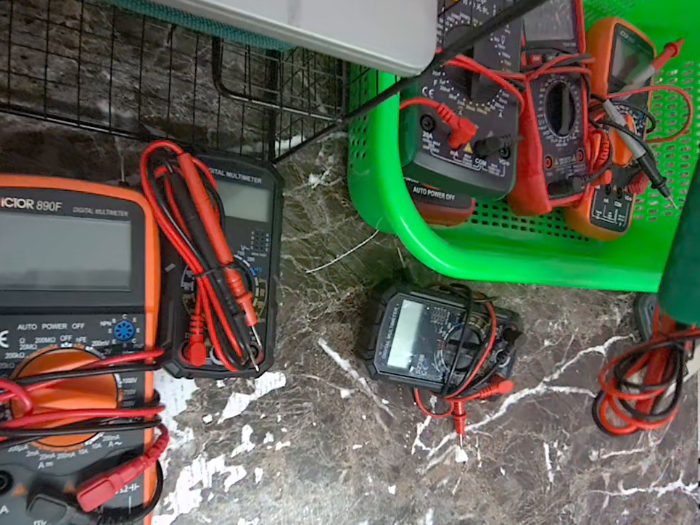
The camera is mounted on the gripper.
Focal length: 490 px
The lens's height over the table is 30.2 centimeters.
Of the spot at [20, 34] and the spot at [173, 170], the spot at [173, 170] is higher.
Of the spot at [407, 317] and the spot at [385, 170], the spot at [407, 317] is lower.
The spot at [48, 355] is 4.3 centimeters above the table.
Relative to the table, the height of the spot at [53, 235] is 4.2 centimeters.
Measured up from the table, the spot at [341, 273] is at 0.0 centimeters.
